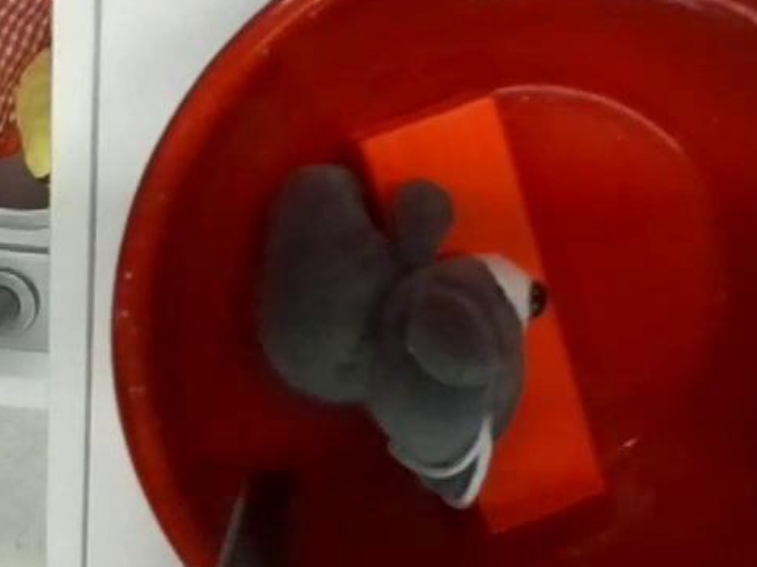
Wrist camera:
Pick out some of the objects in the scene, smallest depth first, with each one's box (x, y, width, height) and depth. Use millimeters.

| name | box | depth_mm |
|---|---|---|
| gray plush toy | [258, 165, 285, 343] | 218 |
| orange rectangular block | [359, 98, 244, 433] | 252 |
| yellow toy food | [14, 49, 37, 130] | 625 |

